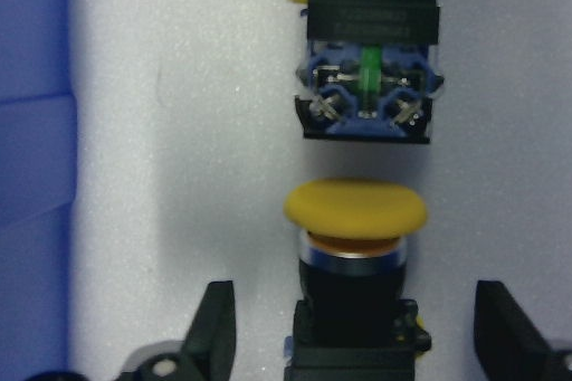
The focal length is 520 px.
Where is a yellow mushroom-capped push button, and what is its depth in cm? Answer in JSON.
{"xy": [366, 209], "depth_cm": 13.4}
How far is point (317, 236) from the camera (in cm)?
13.7
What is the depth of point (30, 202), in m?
0.138
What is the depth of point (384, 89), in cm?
12.9
